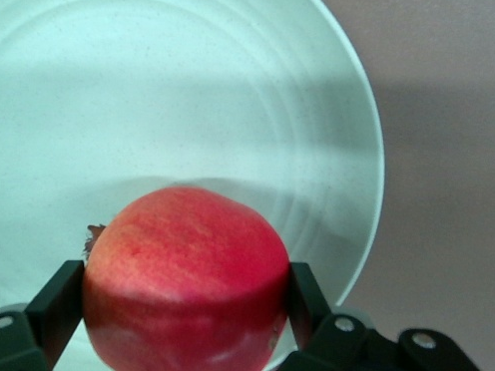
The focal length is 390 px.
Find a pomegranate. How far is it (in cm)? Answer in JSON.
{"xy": [185, 286], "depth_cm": 12.4}
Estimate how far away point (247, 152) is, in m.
0.178
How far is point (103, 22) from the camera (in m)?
0.163
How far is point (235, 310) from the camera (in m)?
0.126
